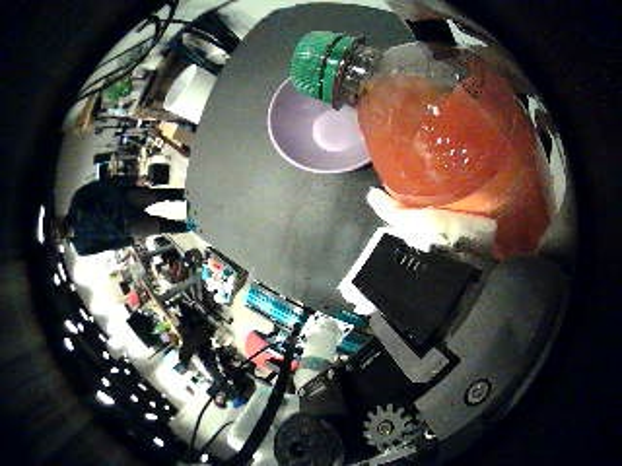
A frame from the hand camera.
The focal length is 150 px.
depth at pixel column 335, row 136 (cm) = 20.9
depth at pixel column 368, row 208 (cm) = 24.0
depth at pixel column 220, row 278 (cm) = 126.3
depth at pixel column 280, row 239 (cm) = 30.2
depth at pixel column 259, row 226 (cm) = 31.1
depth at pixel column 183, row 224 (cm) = 120.9
